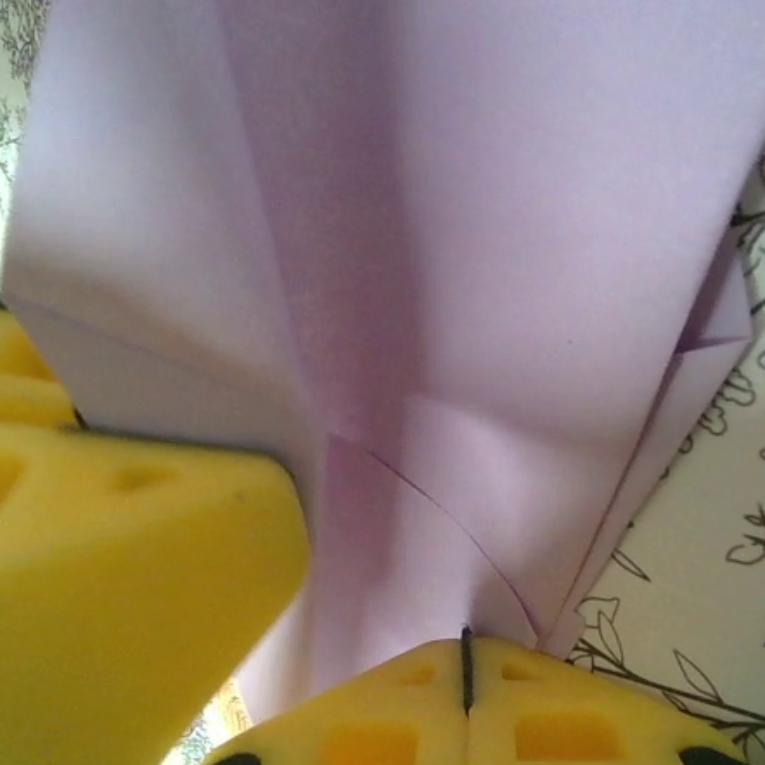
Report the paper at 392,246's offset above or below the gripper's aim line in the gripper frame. Up: 57 millimeters
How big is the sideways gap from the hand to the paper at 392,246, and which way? Left: 9 millimeters
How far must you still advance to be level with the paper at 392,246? About 5 millimeters
